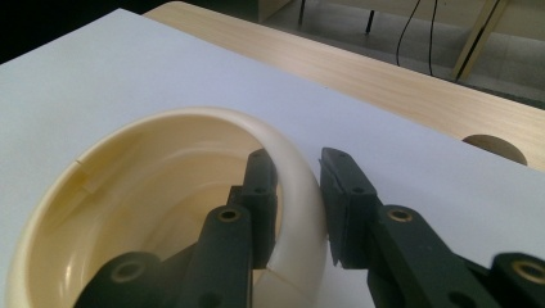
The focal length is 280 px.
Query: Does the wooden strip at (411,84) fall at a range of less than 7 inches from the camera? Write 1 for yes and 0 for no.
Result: 0
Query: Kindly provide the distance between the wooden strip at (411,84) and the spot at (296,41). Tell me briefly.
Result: roughly 6.4 inches
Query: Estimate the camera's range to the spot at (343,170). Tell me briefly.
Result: 3.5 inches, roughly.
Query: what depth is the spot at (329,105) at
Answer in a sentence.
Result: I'd say 10.3 inches.
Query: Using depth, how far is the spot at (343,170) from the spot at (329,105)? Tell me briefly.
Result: Best guess: 7.2 inches.
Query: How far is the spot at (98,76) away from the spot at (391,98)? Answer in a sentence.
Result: They're about 13.3 inches apart.
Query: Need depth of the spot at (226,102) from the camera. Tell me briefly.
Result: Roughly 11.0 inches.
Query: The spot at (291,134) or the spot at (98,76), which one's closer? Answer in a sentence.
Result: Pretty sure it's the spot at (291,134).
